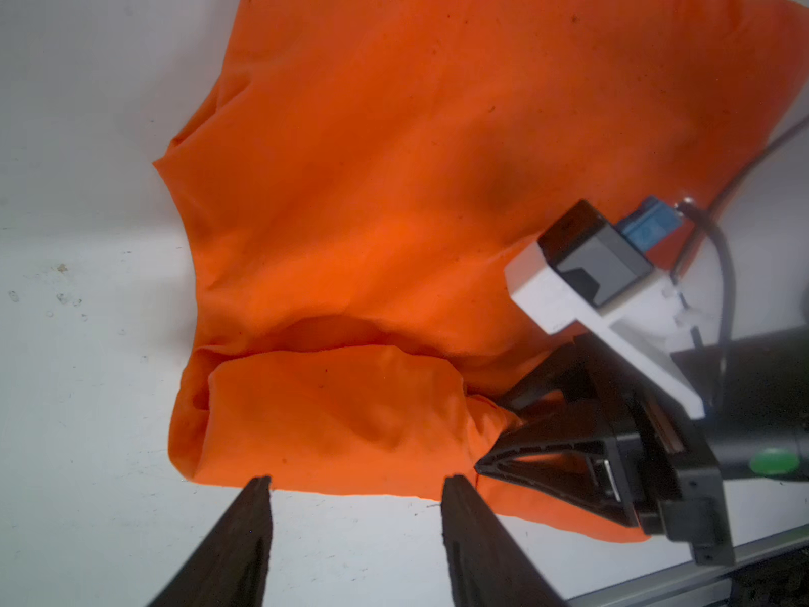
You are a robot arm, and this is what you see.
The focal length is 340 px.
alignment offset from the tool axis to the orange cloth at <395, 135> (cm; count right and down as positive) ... 2, -8
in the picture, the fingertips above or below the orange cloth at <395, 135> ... below
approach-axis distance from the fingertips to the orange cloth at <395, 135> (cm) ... 14
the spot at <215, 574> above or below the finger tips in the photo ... below
